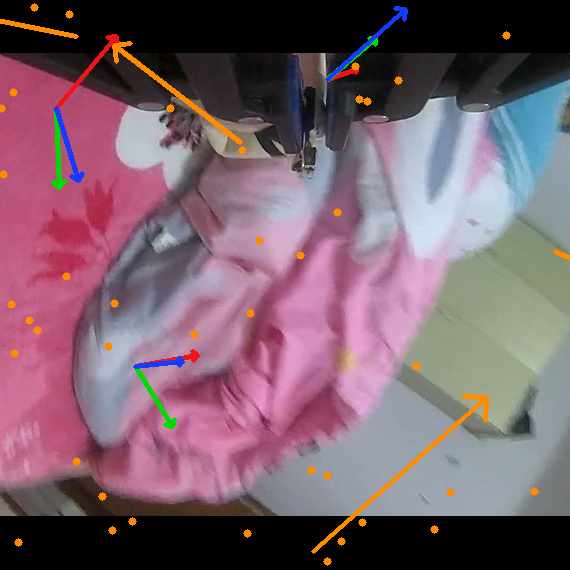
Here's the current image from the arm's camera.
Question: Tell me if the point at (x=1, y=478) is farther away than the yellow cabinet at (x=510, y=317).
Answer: no

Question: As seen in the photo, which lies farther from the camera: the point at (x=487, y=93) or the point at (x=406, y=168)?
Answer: It would be the point at (x=406, y=168).

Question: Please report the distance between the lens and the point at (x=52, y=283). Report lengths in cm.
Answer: Depth: 42.3 centimetres.

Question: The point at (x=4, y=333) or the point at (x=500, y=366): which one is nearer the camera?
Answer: It looks like the point at (x=4, y=333) is nearer.

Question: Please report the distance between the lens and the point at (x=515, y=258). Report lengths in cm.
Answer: It's about 222.6 centimetres away.

